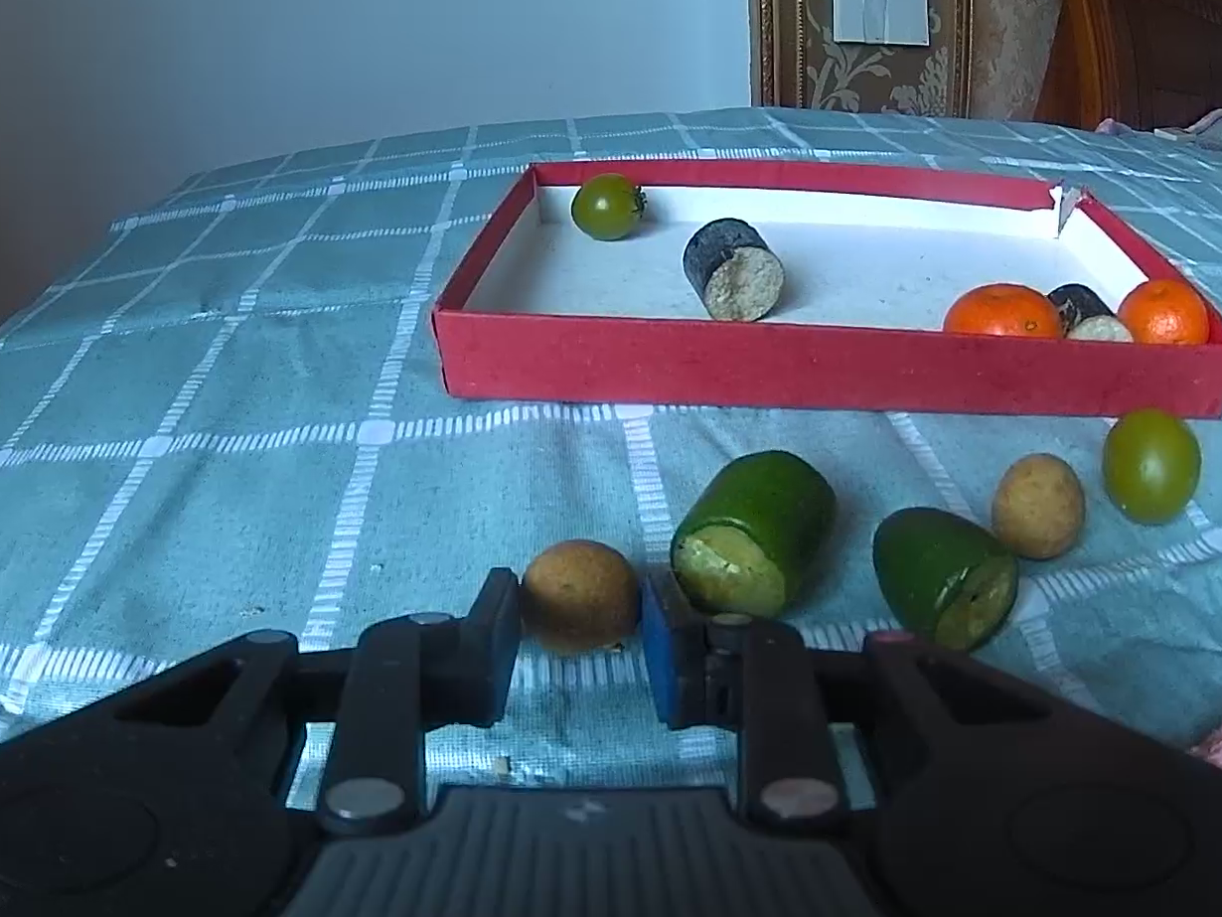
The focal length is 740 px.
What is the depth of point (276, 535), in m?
0.207
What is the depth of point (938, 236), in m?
0.366
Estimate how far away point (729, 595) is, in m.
0.160
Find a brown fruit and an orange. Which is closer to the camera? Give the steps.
Brown fruit: at (580, 585), depth ≈ 14.2 cm
Orange: at (999, 307), depth ≈ 22.9 cm
Depths: 14.2 < 22.9
Closer: brown fruit
